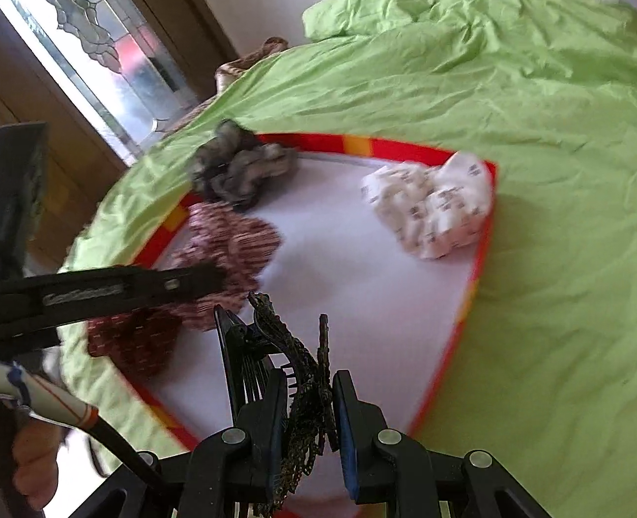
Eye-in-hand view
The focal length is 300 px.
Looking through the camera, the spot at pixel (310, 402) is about 107 mm away.
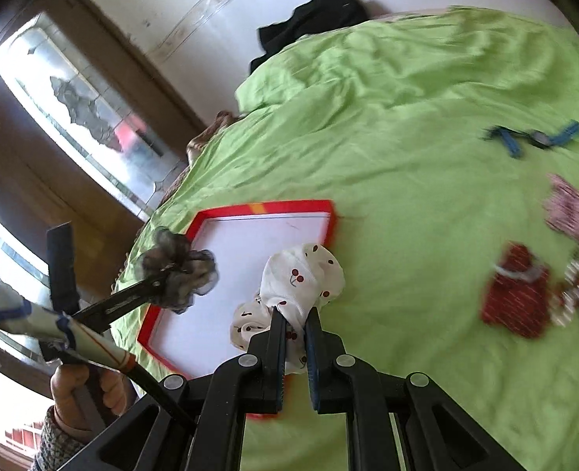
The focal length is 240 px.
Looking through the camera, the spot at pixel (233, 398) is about 56 mm away.
